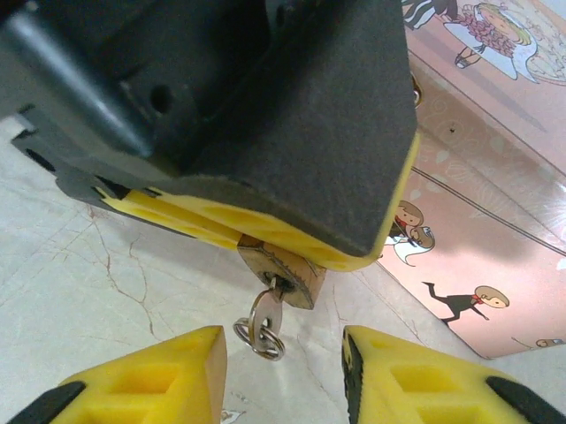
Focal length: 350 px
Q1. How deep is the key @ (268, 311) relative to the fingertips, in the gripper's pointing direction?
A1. Approximately 0.6 cm.

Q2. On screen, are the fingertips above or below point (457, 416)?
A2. Above.

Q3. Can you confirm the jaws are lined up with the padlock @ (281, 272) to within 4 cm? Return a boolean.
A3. True

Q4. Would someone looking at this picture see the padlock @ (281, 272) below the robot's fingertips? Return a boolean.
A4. False.

